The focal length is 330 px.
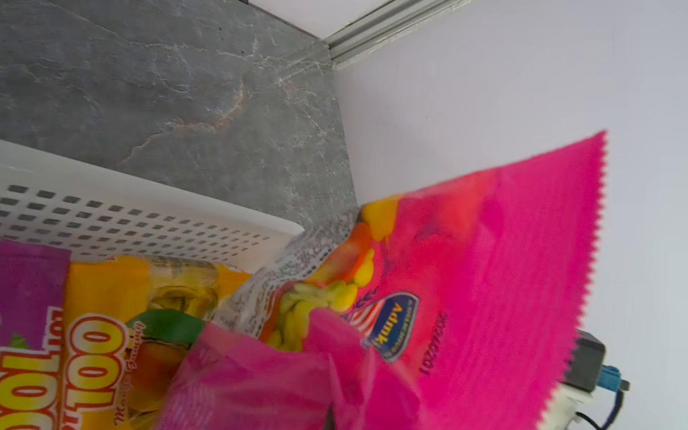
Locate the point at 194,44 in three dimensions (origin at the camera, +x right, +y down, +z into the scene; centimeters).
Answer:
(-16.0, -17.0, 36.7)

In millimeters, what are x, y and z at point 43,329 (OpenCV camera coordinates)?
(-158, 57, 175)

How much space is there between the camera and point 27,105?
0.242 m

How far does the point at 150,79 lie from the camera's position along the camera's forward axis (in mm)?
319

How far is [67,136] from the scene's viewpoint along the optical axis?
25.9 cm

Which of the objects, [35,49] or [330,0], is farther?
[330,0]

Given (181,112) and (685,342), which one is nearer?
(181,112)

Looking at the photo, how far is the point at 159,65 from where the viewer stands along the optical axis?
0.330 m

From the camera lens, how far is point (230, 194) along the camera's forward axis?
0.375 meters

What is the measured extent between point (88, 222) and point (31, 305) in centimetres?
4.9

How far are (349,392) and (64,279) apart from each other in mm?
188

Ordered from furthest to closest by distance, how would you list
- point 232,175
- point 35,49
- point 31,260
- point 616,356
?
1. point 616,356
2. point 232,175
3. point 35,49
4. point 31,260

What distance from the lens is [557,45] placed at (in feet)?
1.505

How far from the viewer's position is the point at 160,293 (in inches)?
9.08

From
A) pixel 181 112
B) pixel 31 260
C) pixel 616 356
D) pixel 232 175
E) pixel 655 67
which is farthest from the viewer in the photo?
pixel 616 356

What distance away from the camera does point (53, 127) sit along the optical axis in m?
0.253

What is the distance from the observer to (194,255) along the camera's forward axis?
0.922 ft

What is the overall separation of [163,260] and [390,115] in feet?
1.460

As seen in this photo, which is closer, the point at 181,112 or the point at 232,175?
the point at 181,112

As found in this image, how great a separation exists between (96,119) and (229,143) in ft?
0.425

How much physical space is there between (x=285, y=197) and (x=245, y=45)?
18.4 centimetres

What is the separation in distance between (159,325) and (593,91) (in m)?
0.551

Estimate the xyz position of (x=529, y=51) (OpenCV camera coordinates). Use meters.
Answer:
(0.261, -0.214, 0.476)
